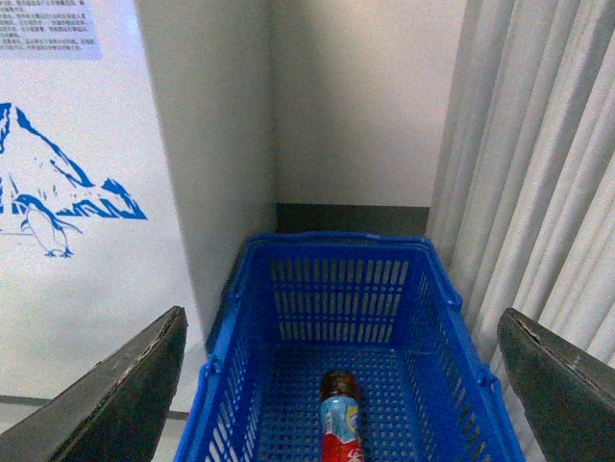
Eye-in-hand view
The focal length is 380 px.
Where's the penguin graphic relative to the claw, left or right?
Left
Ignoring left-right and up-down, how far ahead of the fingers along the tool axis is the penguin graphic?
~28.9 cm
